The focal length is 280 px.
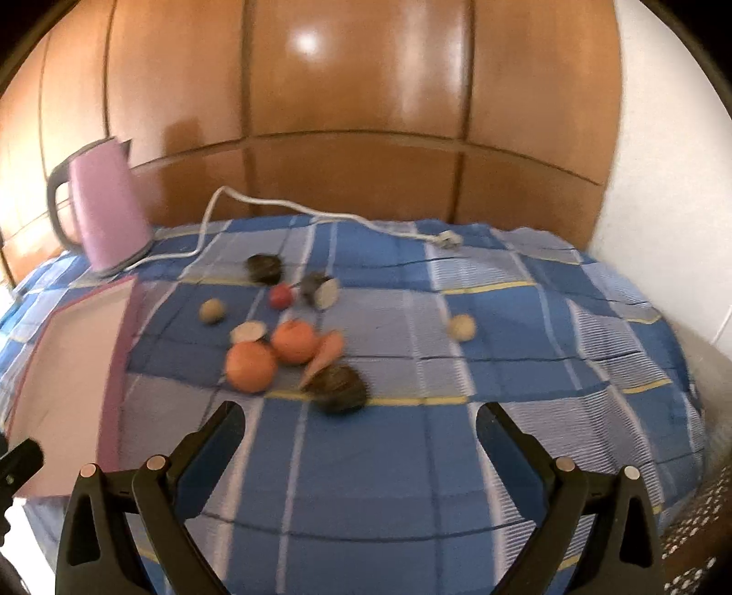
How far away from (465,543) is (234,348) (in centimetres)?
22.0

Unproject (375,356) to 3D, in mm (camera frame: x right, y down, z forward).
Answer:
(15, 33, 255)

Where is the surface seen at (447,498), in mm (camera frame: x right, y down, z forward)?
(58, 118, 152)

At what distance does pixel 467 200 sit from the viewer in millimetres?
484

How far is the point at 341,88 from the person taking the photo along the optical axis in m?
0.353

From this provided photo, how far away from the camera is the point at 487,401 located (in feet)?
0.706

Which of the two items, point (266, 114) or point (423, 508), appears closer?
point (423, 508)

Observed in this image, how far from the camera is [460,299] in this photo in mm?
324

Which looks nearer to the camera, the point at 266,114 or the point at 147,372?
the point at 147,372

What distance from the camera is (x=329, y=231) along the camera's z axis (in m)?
0.419

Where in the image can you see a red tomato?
(282, 297)

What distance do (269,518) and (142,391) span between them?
6.65 inches

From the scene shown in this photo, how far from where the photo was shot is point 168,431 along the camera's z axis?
173 millimetres

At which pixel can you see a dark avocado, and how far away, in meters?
(339, 387), 0.200 meters

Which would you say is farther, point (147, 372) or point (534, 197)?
point (534, 197)

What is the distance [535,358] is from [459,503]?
0.587 ft

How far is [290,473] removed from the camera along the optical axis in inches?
6.47

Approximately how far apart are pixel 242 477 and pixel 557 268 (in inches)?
20.98

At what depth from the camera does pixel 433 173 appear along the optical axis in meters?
0.455

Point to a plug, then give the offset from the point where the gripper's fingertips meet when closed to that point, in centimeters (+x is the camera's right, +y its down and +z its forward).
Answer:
[451,240], offset (13.8, -15.6, 27.1)
